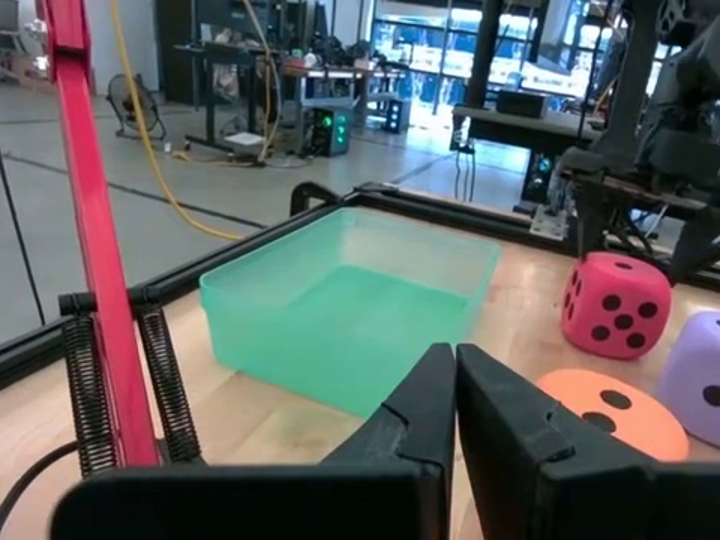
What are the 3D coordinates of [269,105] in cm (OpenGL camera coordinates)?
(-78.9, 144.9, -439.3)

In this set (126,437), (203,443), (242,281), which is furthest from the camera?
(242,281)

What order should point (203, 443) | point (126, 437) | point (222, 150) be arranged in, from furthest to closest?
1. point (222, 150)
2. point (203, 443)
3. point (126, 437)

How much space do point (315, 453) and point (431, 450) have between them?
10.61 inches

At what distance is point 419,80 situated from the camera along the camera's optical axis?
447.1 centimetres

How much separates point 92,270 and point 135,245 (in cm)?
262.1

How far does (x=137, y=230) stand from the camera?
2.760m

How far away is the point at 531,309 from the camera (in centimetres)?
54.3

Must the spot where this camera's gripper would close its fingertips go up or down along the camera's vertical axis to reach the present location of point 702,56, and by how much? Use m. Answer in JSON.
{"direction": "up", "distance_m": 0.190}

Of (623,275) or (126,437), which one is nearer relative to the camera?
(126,437)

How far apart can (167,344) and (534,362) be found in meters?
0.348

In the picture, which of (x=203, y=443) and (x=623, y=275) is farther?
(x=623, y=275)

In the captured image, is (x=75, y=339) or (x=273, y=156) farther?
(x=273, y=156)

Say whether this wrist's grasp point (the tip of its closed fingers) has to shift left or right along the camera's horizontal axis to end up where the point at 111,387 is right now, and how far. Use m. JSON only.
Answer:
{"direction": "left", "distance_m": 0.108}

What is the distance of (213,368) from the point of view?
0.380 meters

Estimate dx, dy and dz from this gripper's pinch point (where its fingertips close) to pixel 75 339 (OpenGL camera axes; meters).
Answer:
(-0.121, -0.005, -0.073)

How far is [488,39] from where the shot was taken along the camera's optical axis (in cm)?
124.7

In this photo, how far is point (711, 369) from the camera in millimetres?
336

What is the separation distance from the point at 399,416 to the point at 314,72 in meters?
4.581

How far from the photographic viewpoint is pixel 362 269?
23.00 inches

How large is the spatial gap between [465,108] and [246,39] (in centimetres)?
375.1

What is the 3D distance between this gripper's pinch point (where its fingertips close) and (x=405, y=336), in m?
0.346

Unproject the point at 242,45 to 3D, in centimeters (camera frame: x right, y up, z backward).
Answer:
(-99.0, 190.8, -425.1)

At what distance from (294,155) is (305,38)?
102.8 centimetres

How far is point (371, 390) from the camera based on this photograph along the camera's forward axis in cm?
32.9

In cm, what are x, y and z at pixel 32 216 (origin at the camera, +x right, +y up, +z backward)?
(-173.5, 28.3, -275.6)

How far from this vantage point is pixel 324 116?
4431mm
